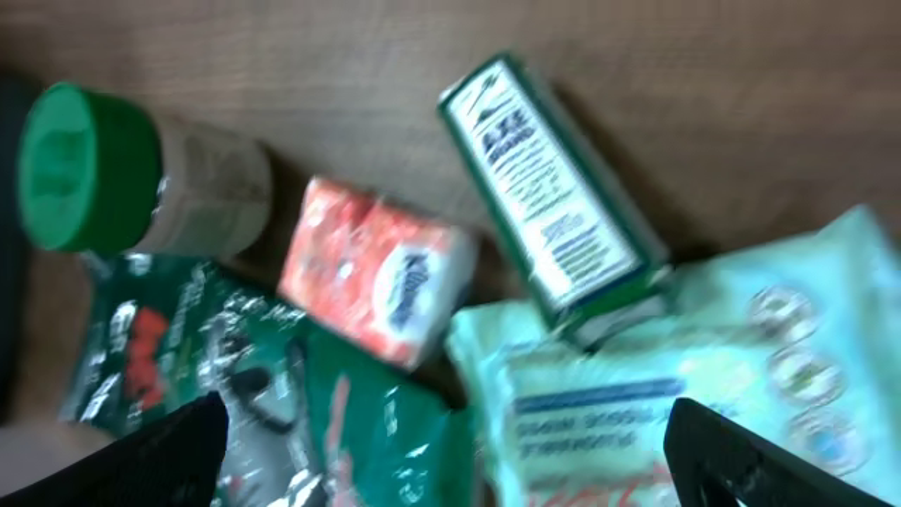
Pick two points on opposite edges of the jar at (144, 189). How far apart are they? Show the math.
True size ≈ 5.7 cm
Edge pixels: (140, 251), (149, 113)
Size in the image = √((149 − 140)² + (251 − 113)²) = 138 px
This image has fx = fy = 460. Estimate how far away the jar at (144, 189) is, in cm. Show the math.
Distance from the camera = focal length × true size ÷ size in the image = 460 × 5.7 ÷ 138 = 19.0 cm
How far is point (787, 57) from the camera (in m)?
0.135
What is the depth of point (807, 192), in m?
0.131
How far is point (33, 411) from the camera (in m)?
0.363
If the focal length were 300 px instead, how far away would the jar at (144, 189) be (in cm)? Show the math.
Distance from the camera = focal length × true size ÷ size in the image = 300 × 5.7 ÷ 138 = 12.4 cm
